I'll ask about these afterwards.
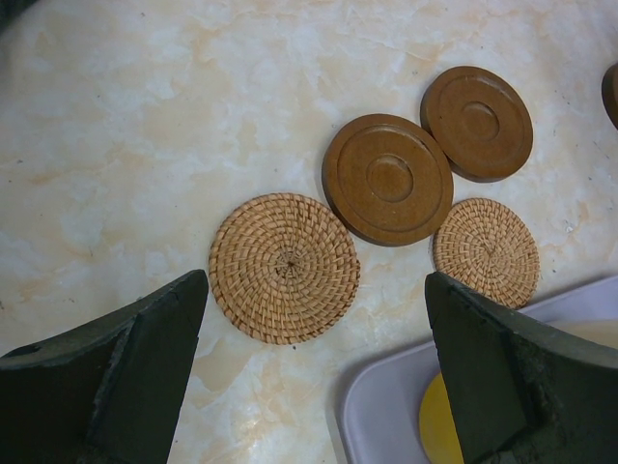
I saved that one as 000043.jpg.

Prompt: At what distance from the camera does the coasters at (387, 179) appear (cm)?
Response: 30.0

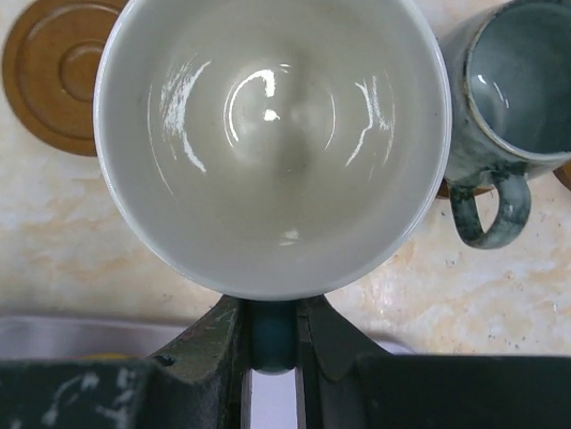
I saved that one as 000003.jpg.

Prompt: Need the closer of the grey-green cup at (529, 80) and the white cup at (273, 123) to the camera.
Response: white cup

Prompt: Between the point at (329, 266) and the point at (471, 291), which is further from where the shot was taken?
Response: point at (471, 291)

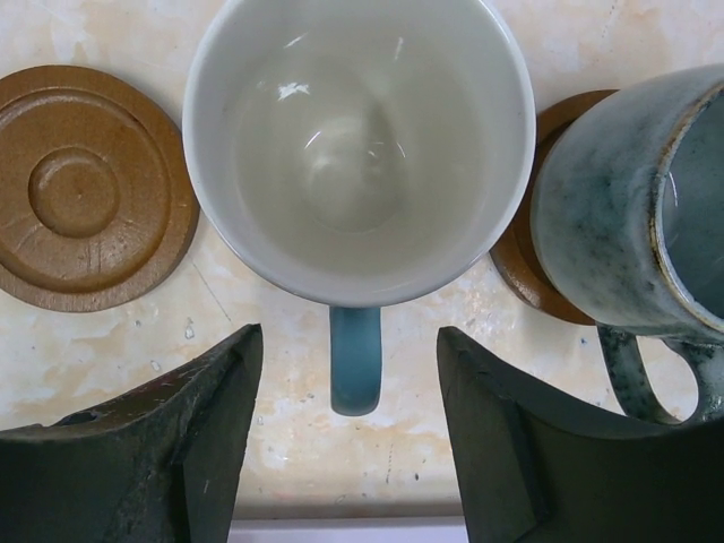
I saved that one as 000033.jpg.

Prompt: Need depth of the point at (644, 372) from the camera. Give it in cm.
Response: 18.4

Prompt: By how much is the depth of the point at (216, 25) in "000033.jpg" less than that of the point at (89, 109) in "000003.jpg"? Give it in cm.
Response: 17.4

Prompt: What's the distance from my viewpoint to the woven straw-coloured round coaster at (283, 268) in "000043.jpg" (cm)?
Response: 26.7

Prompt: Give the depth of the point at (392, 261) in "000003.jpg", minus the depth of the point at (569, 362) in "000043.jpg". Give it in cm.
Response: 22.5

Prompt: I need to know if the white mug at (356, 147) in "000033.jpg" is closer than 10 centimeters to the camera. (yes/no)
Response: No

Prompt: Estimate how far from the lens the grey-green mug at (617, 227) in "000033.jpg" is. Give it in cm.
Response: 13.2

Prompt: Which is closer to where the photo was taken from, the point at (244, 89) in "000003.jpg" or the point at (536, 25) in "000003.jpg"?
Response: point at (244, 89) in "000003.jpg"

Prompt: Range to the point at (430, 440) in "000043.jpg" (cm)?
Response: 24.8

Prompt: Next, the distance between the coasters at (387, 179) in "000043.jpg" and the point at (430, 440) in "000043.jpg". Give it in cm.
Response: 18.8

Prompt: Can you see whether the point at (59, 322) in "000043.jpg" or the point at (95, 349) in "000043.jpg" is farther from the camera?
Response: point at (59, 322) in "000043.jpg"

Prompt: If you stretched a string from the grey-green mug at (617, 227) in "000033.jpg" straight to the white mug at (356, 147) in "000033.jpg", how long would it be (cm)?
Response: 10.7

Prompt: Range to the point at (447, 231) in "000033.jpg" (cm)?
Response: 11.8

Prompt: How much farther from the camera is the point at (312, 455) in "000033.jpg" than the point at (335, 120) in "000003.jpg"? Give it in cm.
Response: 8.9

